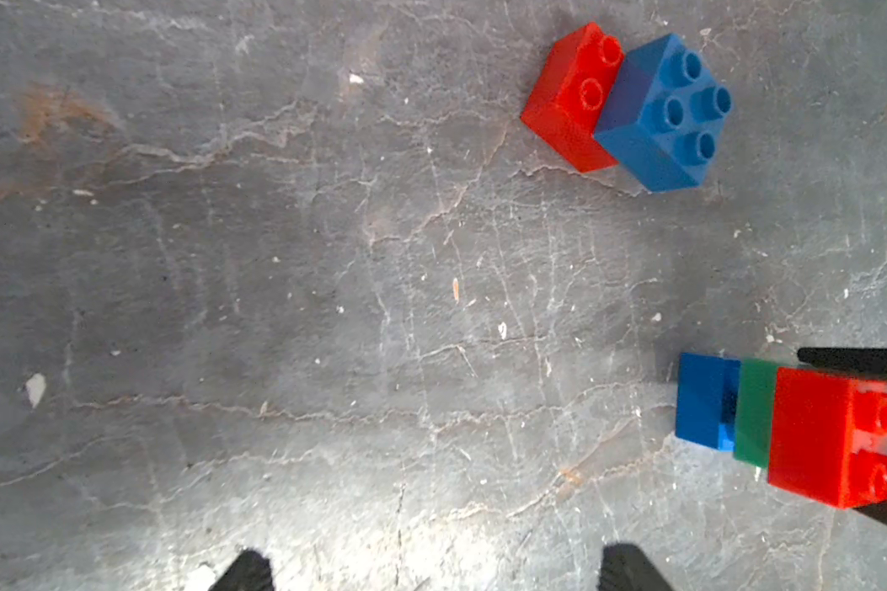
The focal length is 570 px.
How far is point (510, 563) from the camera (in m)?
0.18
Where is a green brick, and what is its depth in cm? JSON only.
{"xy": [756, 399], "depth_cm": 17.7}
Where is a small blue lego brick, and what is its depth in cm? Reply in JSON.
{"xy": [665, 112], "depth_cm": 16.2}
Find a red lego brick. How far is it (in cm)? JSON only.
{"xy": [587, 55], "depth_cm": 17.8}
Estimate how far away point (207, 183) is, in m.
0.14
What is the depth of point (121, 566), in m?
0.13
